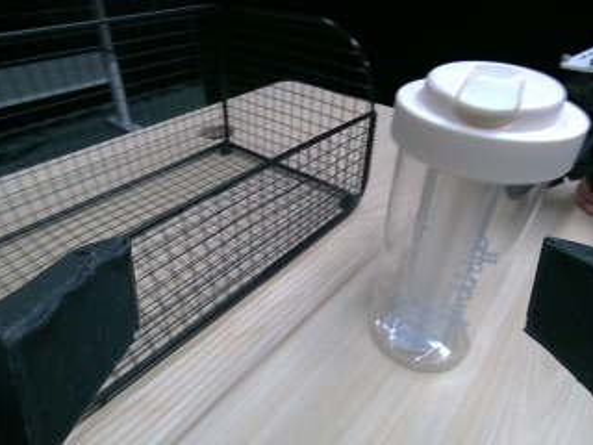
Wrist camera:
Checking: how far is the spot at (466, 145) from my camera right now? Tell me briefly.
Roughly 16.4 cm.
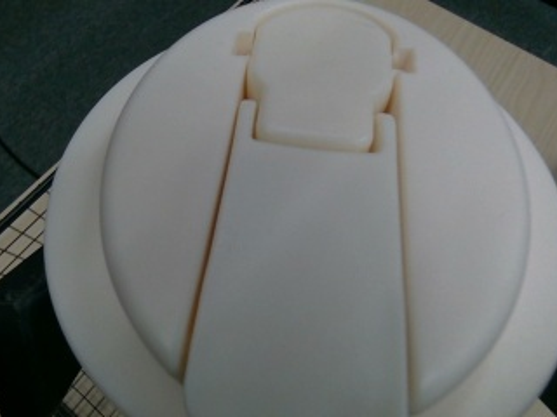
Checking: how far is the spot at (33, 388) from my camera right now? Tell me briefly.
Roughly 6.7 cm.
